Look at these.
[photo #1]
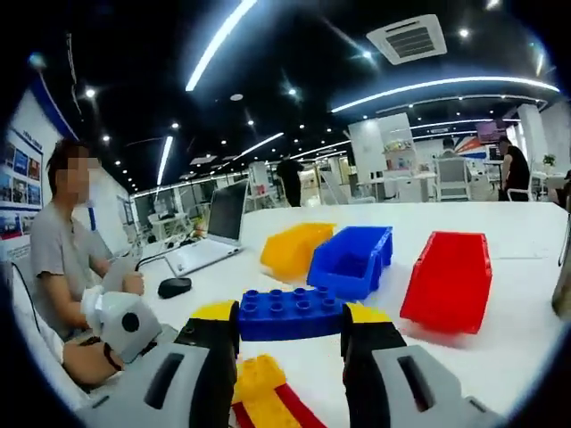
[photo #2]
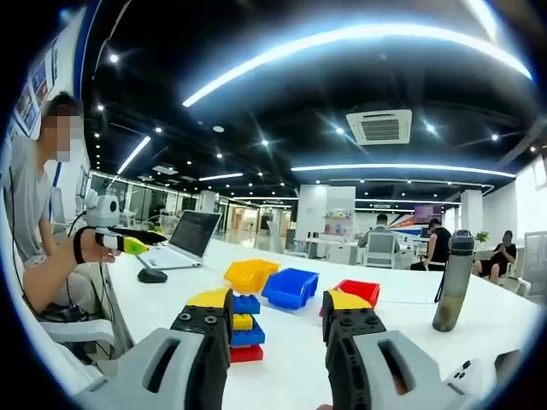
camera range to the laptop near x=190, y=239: 0.80 meters
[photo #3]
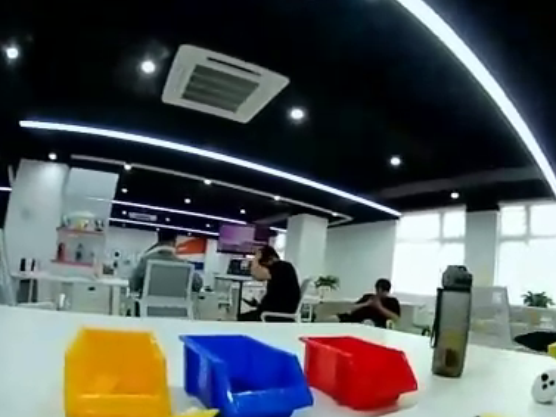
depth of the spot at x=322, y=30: 2.12 meters
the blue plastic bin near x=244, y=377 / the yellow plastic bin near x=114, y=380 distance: 0.20 meters
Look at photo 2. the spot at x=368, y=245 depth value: 2.34 meters
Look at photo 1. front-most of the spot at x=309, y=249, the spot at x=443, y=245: the spot at x=443, y=245
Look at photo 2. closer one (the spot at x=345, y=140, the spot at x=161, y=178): the spot at x=345, y=140
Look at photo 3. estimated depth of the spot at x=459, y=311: 0.53 meters
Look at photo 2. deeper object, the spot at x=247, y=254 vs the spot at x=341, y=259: the spot at x=341, y=259
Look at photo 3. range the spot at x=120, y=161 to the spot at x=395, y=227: 5.12 meters
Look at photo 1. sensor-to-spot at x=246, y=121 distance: 3.72 meters
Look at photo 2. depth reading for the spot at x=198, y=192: 5.02 meters
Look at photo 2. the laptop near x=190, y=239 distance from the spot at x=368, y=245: 2.37 meters
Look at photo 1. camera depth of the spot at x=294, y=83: 2.60 meters
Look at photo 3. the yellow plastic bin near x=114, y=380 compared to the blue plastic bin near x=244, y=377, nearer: the yellow plastic bin
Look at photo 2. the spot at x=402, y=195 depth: 4.95 meters
